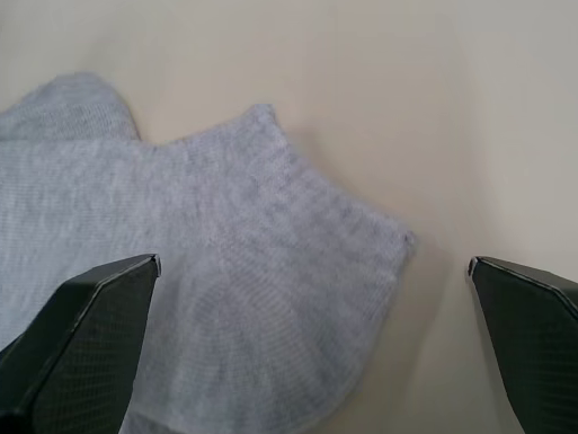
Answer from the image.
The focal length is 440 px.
**Which is further into the scene, the spot at pixel column 446, row 60 or the spot at pixel column 171, row 421?**
The spot at pixel column 446, row 60

**Which object lies further away from the lens, the spot at pixel column 189, row 226 or the spot at pixel column 11, row 202?**
The spot at pixel column 11, row 202

**Please determine how far apart the spot at pixel column 446, row 60 and the spot at pixel column 11, row 202 are. No need to be exact.**
~15 centimeters

**Find the depth of the spot at pixel column 337, row 399. No need to be exact.**
~9 centimeters

**Could you estimate how far the spot at pixel column 379, row 388 is from the camera? No need to be exact.**
~9 centimeters

**Say whether the spot at pixel column 421, row 226 is located less than 6 centimeters from the camera that shot this.**
No

**What's the 3D distance the spot at pixel column 171, row 421 to the spot at pixel column 189, row 226? No need to be exact.**
~5 centimeters

**Length of the straight line joining the spot at pixel column 379, row 388 and the spot at pixel column 421, row 226? No need to be exact.**
~4 centimeters

